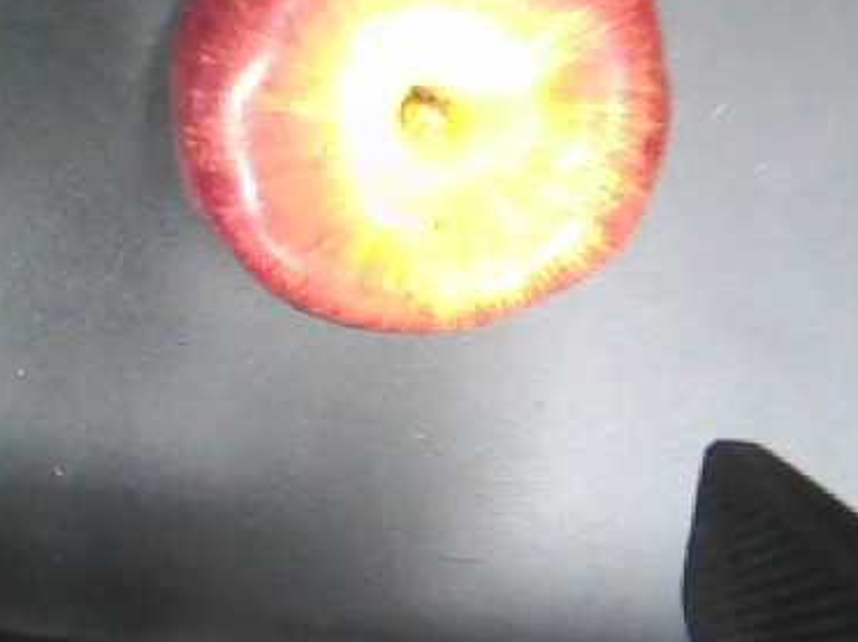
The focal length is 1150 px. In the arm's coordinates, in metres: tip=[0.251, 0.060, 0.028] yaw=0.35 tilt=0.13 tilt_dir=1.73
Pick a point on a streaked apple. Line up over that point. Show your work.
Streaked apple: pixel (420, 98)
Where the gripper would land: (337, 343)
Error right in the image ~ 0.011 m
Error up in the image ~ 0.038 m
Image right, in the arm's axes = (cos(yaw), sin(yaw)) = (cos(0.35), sin(0.35)) = (0.939, 0.343)
Image up, in the arm's axes = (-sin(yaw), cos(yaw)) = (-0.343, 0.939)
Move = error right * image right + error up * image up = 0.011 * (0.939, 0.343) + 0.038 * (-0.343, 0.939) = (-0.003, 0.039) m
Target = tip + move = (0.251, 0.060) + (-0.003, 0.039) = (0.248, 0.099) m
Distance to move = sqrt((-0.003)**2 + 0.039**2) = 0.039 m
Lined up to begin with (within 0.02 m)? 0.039 >= 0.02, so no
